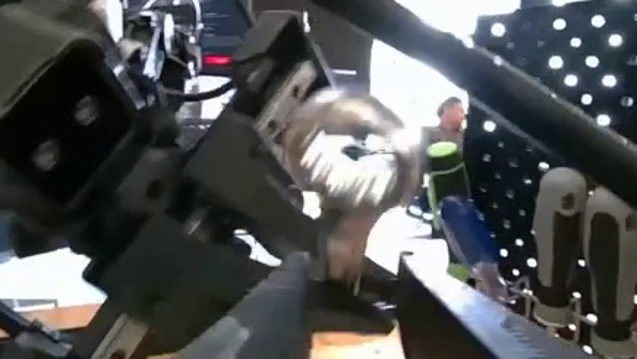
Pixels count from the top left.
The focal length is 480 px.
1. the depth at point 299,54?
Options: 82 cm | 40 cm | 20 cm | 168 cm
20 cm
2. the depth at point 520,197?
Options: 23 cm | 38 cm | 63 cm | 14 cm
38 cm
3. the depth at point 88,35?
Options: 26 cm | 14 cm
14 cm
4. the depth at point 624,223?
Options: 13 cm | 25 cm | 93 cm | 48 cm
25 cm
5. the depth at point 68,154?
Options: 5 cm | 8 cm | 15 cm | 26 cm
15 cm
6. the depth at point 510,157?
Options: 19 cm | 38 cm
38 cm
